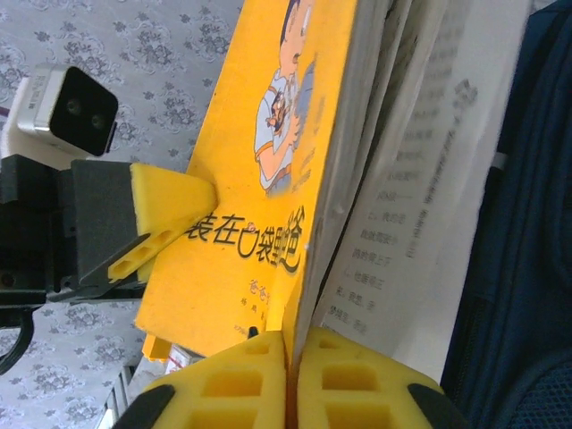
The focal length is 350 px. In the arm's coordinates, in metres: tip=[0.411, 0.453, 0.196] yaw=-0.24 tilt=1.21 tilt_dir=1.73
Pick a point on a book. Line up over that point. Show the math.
Book: at (349, 130)
Going straight down, the gripper lands at: (481, 387)
Offset right in the image ≈ 0.042 m, after correcting for the viewing angle (in raw pixels, the point is left of the landing spot)
Offset up in the image ≈ 0.034 m
Image right, in the arm's axes = (cos(yaw), sin(yaw)) = (cos(-0.24), sin(-0.24)) = (0.971, -0.238)
Image up, in the arm's axes = (-sin(yaw), cos(yaw)) = (0.238, 0.971)
Move = offset right × image right + offset up × image up = 0.042 × (0.971, -0.238) + 0.034 × (0.238, 0.971) = (0.049, 0.023) m
New position = tip + move = (0.411, 0.453) + (0.049, 0.023) = (0.460, 0.476) m
Distance to move = √(0.049² + 0.023²) = 0.054 m
Lined up before moving (within 0.02 m)? 0.054 ≥ 0.02, so no
